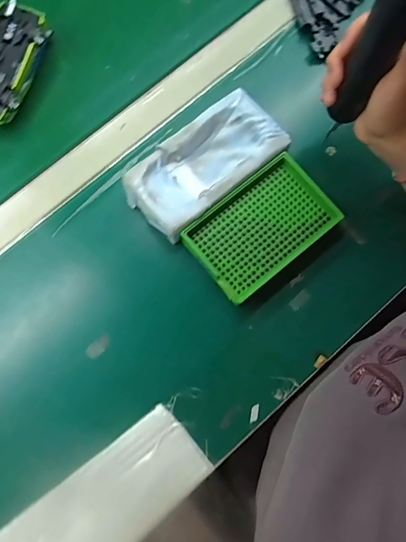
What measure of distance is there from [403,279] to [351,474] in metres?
0.241

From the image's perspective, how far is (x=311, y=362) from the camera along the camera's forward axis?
14.83 inches

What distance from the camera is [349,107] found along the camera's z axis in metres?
0.365

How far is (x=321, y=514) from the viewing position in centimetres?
21.8

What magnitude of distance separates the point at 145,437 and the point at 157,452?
17 mm

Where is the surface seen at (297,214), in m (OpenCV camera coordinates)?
(0.096, -0.057, 0.395)

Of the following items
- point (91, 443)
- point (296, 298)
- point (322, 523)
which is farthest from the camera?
point (91, 443)

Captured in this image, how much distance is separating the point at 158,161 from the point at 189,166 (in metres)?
0.034

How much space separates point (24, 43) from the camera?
0.402 metres

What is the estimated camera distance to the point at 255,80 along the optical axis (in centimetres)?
45.0

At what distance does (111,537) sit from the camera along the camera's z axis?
1.126 ft

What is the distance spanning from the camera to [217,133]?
40.0 cm

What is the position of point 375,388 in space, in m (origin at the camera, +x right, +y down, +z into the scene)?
(0.114, 0.078, 0.253)

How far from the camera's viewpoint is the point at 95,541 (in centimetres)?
34.2

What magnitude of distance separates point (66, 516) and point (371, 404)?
289 mm

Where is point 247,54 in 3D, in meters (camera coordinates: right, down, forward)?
(0.049, -0.240, 0.433)

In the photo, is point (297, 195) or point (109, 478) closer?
point (109, 478)

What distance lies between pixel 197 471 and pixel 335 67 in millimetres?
378

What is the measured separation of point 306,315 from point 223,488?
0.864 feet

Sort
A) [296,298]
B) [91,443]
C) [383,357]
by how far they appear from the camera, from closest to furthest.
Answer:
[383,357], [296,298], [91,443]

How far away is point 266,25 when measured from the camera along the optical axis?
438 millimetres

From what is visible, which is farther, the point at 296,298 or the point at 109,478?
the point at 296,298

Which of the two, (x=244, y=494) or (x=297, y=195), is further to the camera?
(x=244, y=494)
